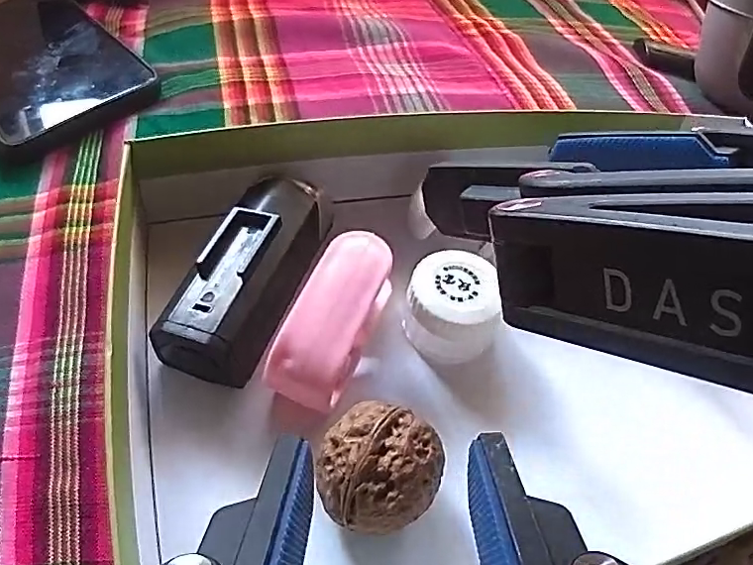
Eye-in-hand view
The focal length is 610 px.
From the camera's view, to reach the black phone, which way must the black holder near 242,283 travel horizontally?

Left.

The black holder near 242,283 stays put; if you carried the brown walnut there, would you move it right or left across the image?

Left.

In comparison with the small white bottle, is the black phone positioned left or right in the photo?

Left.

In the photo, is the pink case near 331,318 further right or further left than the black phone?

Right.

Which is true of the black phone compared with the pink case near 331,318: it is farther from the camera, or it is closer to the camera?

Farther.

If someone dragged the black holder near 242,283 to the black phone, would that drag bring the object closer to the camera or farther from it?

Farther.

